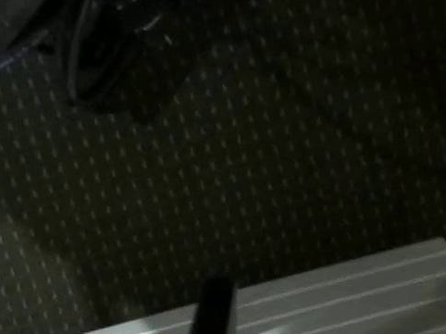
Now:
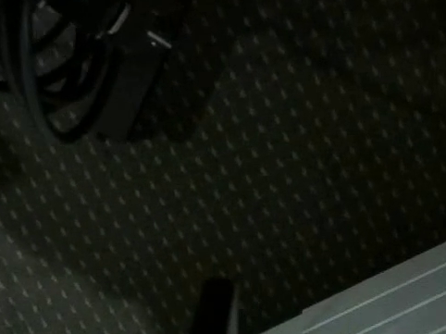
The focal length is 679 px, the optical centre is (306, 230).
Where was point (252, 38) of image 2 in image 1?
[228, 45]
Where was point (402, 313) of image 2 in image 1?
[311, 311]
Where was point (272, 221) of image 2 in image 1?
[211, 212]
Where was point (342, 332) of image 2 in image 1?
[256, 319]
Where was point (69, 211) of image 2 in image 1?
[23, 164]
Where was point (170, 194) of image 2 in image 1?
[122, 168]
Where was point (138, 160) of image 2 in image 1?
[99, 131]
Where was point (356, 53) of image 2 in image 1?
[317, 79]
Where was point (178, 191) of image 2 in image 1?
[130, 166]
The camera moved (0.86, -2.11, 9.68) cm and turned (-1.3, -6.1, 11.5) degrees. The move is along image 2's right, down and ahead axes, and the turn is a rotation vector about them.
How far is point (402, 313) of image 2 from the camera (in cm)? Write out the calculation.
In image 1: (311, 311)
Lens distortion: small
With the camera's turn undone = (311, 311) rotated by (1.3, 6.1, -11.5) degrees = (398, 286)
Disparity in y = 286 - 313 = -27 px
Pixels from centre = 286 - 230 = 56 px
Depth = (focal length × move down - pixels from centre × move ahead) / disparity = (679 × (-2.11) - 56 × 9.68) / (-27) = (-1432.69 - 542.08) / (-27) = -1974.77 / (-27) = 73.1 cm
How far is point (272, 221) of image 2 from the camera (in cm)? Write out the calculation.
In image 1: (211, 212)
Lens distortion: small
With the camera's turn undone = (211, 212) rotated by (1.3, 6.1, -11.5) degrees = (280, 209)
Disparity in y = 209 - 221 = -12 px
Pixels from centre = 209 - 230 = -21 px
Depth = (focal length × move down - pixels from centre × move ahead) / disparity = (679 × (-2.11) - (-21) × 9.68) / (-12) = (-1432.69 - (-203.28)) / (-12) = -1229.41 / (-12) = 102.5 cm
